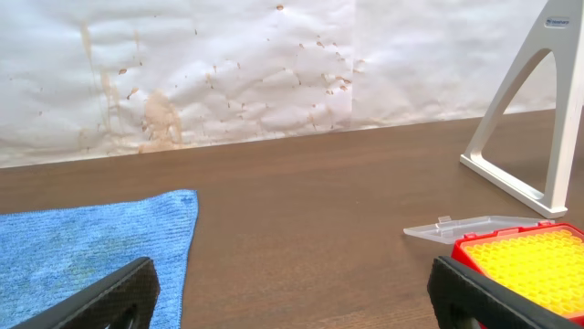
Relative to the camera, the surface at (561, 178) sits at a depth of 36.0cm.
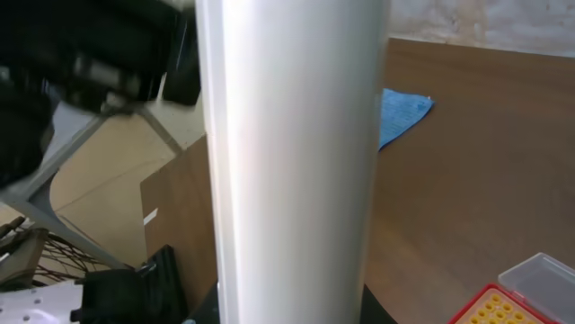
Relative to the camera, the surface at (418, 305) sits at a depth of 33.1cm.
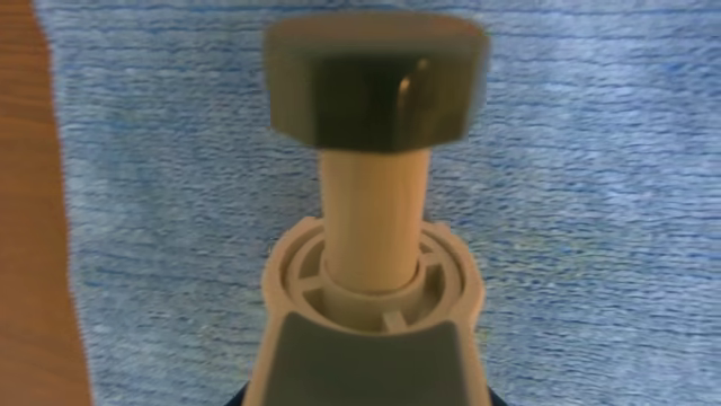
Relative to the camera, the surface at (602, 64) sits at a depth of 11.8cm.
